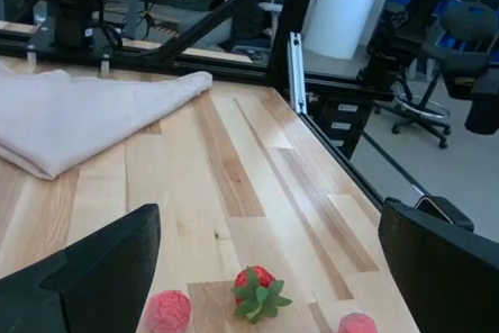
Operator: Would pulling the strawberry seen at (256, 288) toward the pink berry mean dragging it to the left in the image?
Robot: yes
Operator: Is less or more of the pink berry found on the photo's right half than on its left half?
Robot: less
